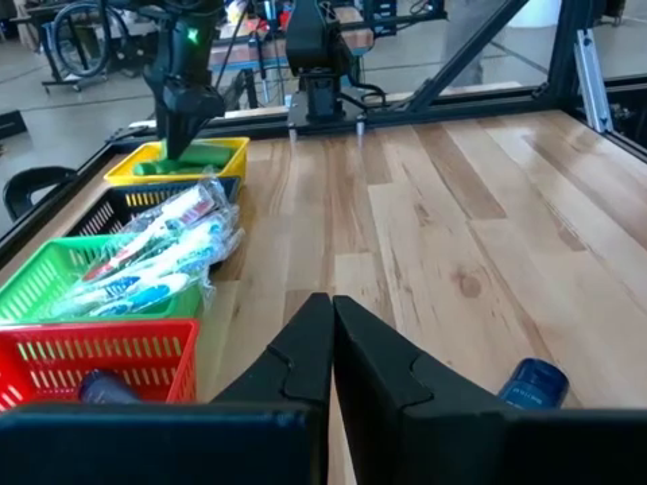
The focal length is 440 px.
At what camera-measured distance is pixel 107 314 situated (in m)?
0.297

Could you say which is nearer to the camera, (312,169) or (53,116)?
(312,169)

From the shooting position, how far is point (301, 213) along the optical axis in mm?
505

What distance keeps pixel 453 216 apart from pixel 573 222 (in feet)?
0.361

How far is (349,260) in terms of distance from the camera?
41.8 centimetres

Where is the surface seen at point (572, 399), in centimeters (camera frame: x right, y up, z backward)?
(15.1, -9.6, -27.6)

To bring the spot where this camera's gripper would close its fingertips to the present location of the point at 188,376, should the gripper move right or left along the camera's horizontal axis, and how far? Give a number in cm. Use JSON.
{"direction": "left", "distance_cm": 8.5}

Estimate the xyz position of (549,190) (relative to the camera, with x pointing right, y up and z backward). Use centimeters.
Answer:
(24.7, 5.7, -49.8)

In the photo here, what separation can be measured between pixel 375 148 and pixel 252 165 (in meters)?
0.182

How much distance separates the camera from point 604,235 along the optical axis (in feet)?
1.368

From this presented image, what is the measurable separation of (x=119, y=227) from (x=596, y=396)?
460 millimetres

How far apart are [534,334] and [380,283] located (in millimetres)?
123

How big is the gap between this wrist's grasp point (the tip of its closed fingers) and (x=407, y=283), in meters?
0.281

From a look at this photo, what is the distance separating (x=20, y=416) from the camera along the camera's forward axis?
3.3cm

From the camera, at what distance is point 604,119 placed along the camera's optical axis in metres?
0.619

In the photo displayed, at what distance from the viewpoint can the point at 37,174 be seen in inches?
22.70

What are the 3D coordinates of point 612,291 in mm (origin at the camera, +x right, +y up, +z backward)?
(224, -38, -354)

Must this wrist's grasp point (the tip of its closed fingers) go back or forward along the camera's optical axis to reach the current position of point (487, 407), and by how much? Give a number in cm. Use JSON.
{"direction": "back", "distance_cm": 5.3}

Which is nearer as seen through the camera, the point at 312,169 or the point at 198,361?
the point at 198,361

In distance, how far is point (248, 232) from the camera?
0.480 meters

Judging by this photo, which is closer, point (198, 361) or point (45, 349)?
point (45, 349)

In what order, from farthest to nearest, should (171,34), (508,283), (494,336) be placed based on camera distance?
1. (171,34)
2. (508,283)
3. (494,336)

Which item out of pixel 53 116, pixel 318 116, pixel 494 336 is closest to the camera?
pixel 494 336

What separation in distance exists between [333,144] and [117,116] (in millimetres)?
3998

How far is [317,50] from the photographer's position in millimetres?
632

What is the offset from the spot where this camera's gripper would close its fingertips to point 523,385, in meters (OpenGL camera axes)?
(0.111, -0.061, -0.145)

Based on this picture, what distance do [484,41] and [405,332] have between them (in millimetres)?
509
